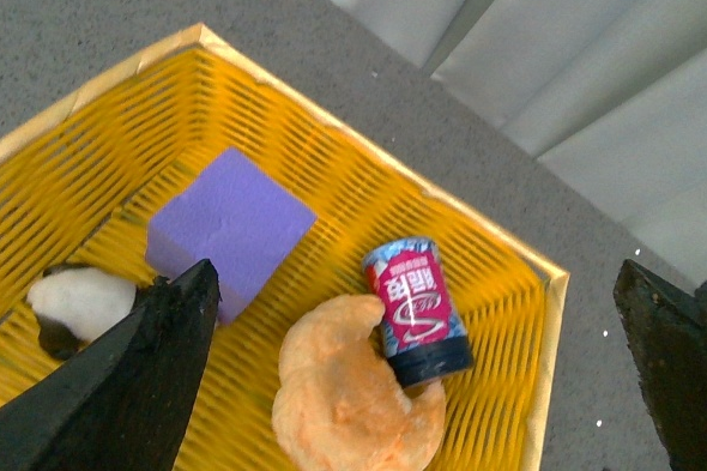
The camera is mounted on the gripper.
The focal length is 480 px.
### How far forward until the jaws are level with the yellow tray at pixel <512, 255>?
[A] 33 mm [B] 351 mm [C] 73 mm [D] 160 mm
[D] 160 mm

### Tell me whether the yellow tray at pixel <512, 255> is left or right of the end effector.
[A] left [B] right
[B] right

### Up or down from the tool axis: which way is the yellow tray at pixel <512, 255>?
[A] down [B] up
[A] down

